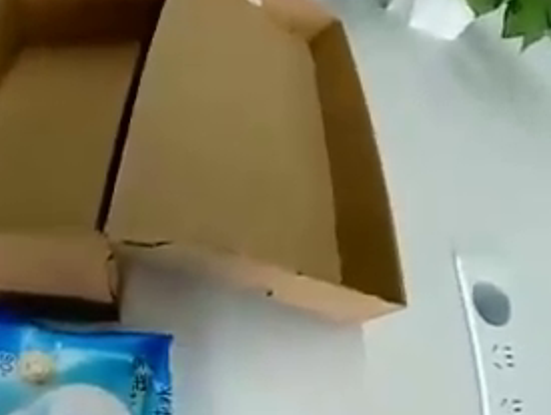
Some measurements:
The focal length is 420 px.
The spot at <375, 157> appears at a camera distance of 11.3 in.
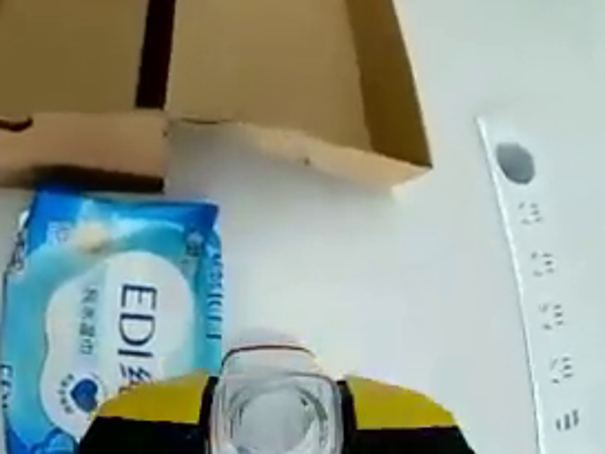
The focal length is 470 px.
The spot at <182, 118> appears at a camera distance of 7.6 in.
